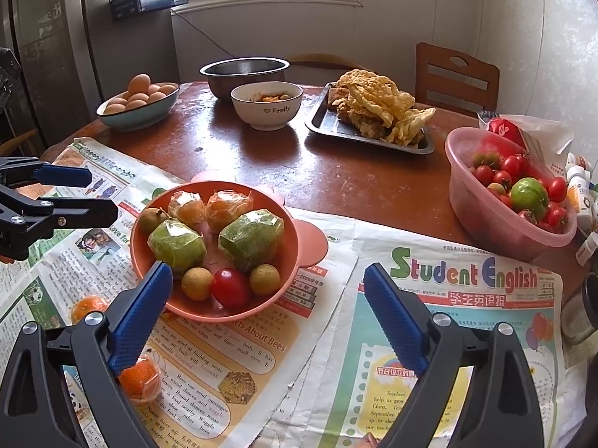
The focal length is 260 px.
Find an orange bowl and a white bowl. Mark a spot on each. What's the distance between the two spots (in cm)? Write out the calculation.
Orange bowl: pixel (304, 246), depth ≈ 19.6 cm
White bowl: pixel (262, 115), depth ≈ 36.4 cm
Difference in the image plane ≈ 16.1 cm
Depth difference = 36.4 - 19.6 = 16.8 cm
Distance = √(difference in the image plane² + depth difference²) = √(16.1² + 16.8²) = 23.3 cm
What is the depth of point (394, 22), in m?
0.852
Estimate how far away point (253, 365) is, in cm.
14.7
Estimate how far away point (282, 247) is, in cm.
20.6
